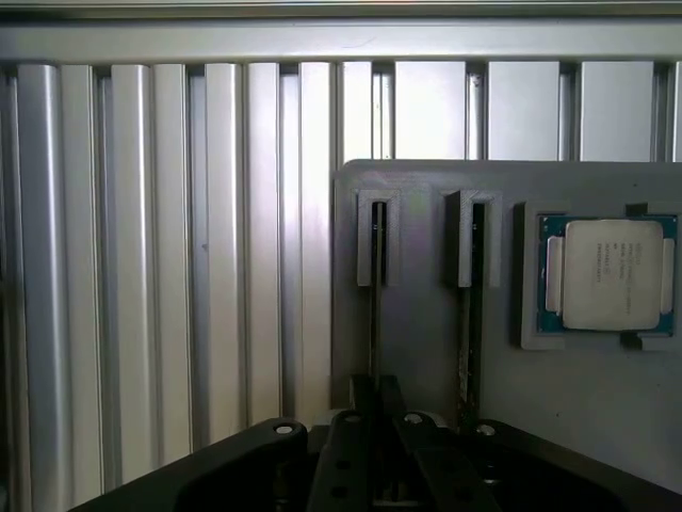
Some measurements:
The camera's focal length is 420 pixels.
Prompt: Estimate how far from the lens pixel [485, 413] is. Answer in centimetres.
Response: Close to 17.6cm.

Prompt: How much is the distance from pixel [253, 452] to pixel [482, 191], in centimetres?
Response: It comes to 11.8cm.

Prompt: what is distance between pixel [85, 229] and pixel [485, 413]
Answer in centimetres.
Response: approx 18.7cm

